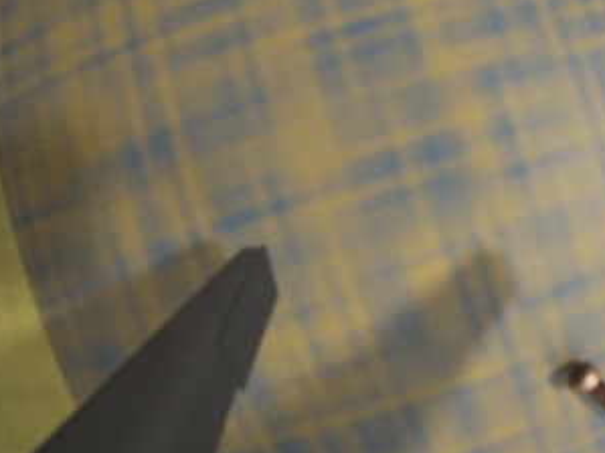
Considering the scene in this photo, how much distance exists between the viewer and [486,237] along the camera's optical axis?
109 millimetres

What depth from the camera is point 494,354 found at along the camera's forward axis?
11.1 cm

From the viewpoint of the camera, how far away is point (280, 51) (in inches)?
4.42

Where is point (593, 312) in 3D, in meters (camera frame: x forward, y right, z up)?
(0.107, 0.067, -0.021)

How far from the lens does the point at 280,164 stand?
114 mm

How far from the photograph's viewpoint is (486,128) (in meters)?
0.107

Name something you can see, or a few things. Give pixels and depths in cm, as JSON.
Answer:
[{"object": "bolt", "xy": [589, 383], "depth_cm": 10.1}]

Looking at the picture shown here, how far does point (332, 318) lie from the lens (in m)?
0.115

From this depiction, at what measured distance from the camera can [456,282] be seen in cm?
11.1

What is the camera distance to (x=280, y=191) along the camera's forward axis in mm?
114

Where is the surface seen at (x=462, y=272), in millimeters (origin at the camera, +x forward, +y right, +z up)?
(110, 35, -10)
